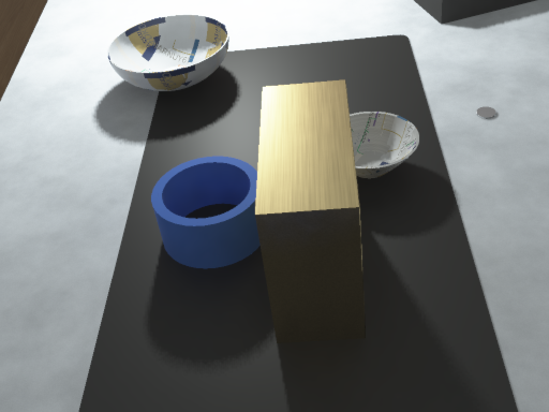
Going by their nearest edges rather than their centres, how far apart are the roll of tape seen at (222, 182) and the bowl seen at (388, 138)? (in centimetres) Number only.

7

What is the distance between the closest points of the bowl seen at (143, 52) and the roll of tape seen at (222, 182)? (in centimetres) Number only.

17

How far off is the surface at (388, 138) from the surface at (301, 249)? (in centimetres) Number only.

26

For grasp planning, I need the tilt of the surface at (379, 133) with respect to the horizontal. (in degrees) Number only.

49

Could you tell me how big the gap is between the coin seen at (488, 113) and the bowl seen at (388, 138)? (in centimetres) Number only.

10

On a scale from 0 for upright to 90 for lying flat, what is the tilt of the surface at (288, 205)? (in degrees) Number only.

90

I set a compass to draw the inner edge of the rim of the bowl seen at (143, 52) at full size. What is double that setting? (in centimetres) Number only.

14

